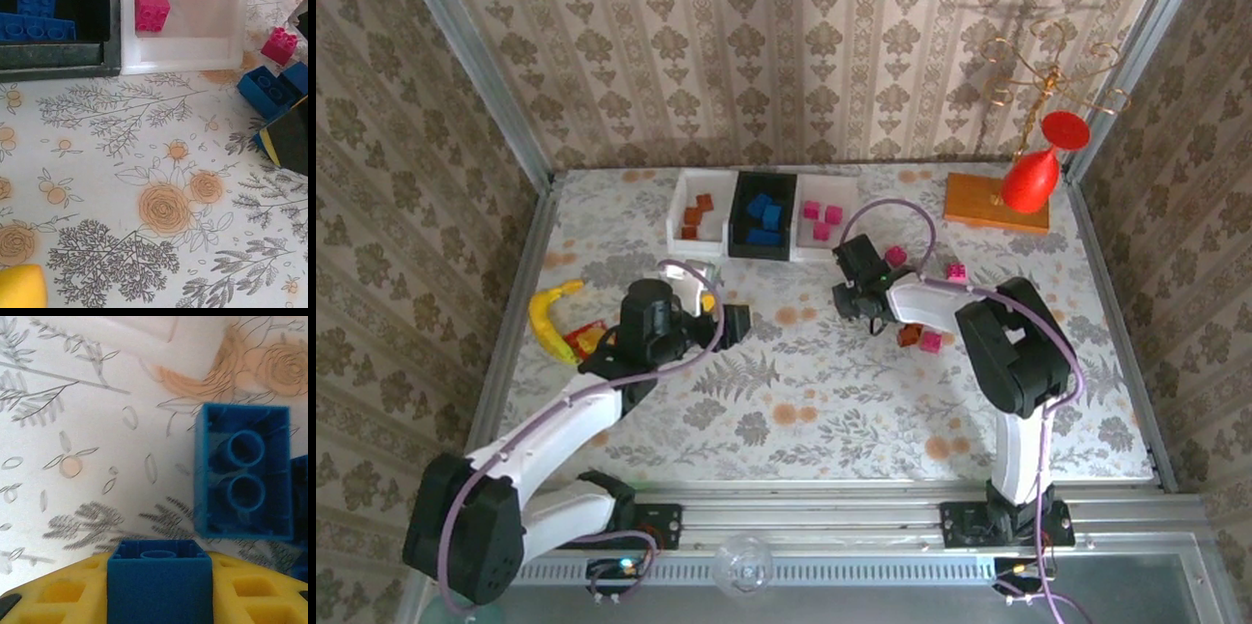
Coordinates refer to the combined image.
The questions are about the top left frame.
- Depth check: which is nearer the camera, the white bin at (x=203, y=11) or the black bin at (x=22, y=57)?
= black bin
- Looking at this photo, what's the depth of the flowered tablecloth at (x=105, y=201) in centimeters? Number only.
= 26.9
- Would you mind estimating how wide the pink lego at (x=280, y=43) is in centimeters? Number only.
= 3.2
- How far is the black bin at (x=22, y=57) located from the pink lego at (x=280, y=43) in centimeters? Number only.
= 27.4
